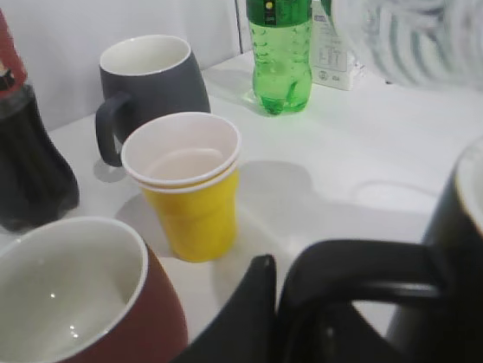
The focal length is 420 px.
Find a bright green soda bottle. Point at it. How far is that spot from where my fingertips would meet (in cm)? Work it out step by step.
Where the fingertips would meet: at (286, 299), depth ≈ 12.0 cm
Bright green soda bottle: at (279, 42), depth ≈ 39.9 cm
Forward = object depth − fingertip depth = 39.9 − 12.0 = 27.9 cm
Right of the fingertips ≈ -0.1 cm
Down from the fingertips ≈ -15.8 cm
Straight-line distance = √(forward² + right² + down²) = √(27.9² + (-0.1)² + (-15.8)²) = 32.1 cm
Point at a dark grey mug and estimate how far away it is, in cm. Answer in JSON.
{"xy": [146, 80], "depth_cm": 34.8}
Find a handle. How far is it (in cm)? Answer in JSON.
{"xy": [363, 271], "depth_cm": 8.0}
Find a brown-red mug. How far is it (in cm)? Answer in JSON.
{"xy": [70, 327], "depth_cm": 23.6}
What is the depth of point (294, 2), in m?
0.379
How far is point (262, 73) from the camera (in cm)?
42.4
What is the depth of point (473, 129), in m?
0.401
